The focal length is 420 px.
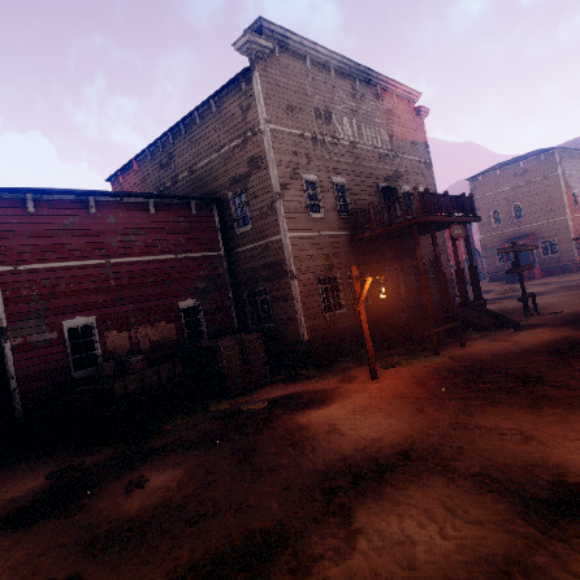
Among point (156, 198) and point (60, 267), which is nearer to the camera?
point (60, 267)

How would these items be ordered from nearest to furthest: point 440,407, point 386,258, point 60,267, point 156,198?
point 440,407
point 60,267
point 156,198
point 386,258

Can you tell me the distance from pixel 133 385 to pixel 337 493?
248 inches

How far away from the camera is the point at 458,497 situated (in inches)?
216

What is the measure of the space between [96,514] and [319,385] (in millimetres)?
7489

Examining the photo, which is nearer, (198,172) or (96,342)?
(96,342)

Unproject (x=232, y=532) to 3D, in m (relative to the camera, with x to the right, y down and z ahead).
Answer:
(-0.78, 3.20, 5.41)

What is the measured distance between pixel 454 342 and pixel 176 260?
10.7 m

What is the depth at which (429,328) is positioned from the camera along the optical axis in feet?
53.1

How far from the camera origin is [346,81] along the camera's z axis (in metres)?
19.5

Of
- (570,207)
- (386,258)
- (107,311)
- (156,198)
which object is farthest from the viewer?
(570,207)

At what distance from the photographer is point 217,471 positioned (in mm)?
7496

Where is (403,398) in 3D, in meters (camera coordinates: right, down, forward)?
(2.66, 2.59, 10.15)

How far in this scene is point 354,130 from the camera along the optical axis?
19437 mm

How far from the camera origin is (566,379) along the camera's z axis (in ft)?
31.7

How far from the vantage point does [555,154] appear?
1532 inches

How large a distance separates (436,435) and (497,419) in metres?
1.23

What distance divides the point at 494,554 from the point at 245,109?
15.0 m

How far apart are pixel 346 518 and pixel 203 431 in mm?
5579

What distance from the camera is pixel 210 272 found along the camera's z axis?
51.8 ft

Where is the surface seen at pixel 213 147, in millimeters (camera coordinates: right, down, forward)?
(-3167, -5813, 16837)

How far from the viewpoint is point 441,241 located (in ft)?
81.6

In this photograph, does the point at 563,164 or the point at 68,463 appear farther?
the point at 563,164
